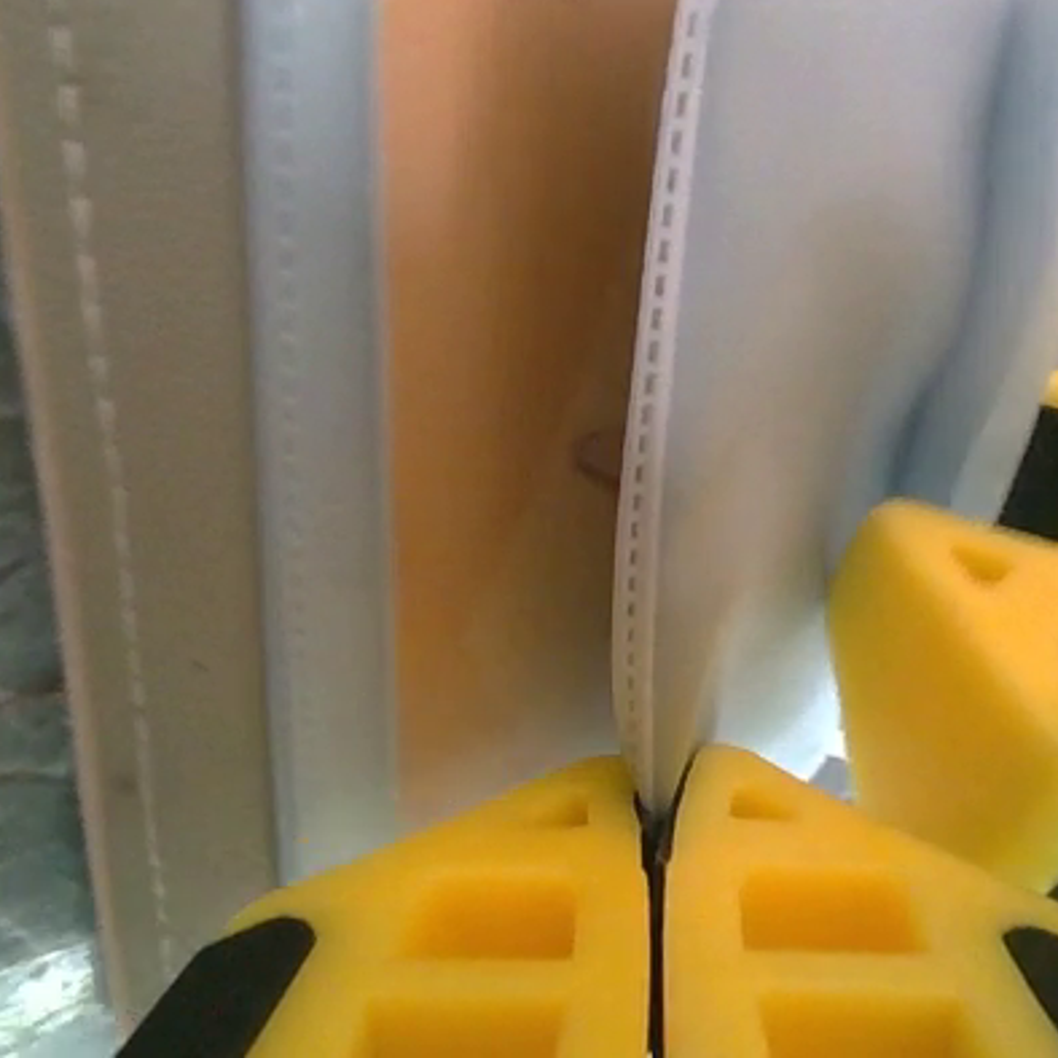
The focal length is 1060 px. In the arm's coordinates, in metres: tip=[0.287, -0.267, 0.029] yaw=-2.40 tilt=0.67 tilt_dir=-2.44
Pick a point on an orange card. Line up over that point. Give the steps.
Orange card: at (498, 361)
Spot straight below the gripper: (585, 741)
Error right in the image ≈ -0.003 m
Error up in the image ≈ 0.039 m
Image right, in the arm's axes = (cos(yaw), sin(yaw)) = (cos(-2.40), sin(-2.40)) = (-0.737, -0.675)
Image up, in the arm's axes = (-sin(yaw), cos(yaw)) = (0.675, -0.737)
Move = error right × image right + error up × image up = -0.003 × (-0.737, -0.675) + 0.039 × (0.675, -0.737) = (0.029, -0.027) m
New position = tip + move = (0.287, -0.267) + (0.029, -0.027) = (0.316, -0.294) m
Length of the move = √(0.029² + (-0.027)²) = 0.040 m
Already lined up (within 0.02 m)? 0.040 ≥ 0.02, so no
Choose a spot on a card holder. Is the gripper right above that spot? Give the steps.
Card holder: at (36, 307)
Spot straight below the gripper: (585, 741)
Error right in the image ≈ -0.033 m
Error up in the image ≈ 0.051 m
Image right, in the arm's axes = (cos(yaw), sin(yaw)) = (cos(-2.40), sin(-2.40)) = (-0.737, -0.675)
Image up, in the arm's axes = (-sin(yaw), cos(yaw)) = (0.675, -0.737)
Move = error right × image right + error up × image up = -0.033 × (-0.737, -0.675) + 0.051 × (0.675, -0.737) = (0.059, -0.015) m
New position = tip + move = (0.287, -0.267) + (0.059, -0.015) = (0.346, -0.282) m
Length of the move = √(0.059² + (-0.015)²) = 0.061 m
Lined up (within 0.02 m)? 0.061 ≥ 0.02, so no
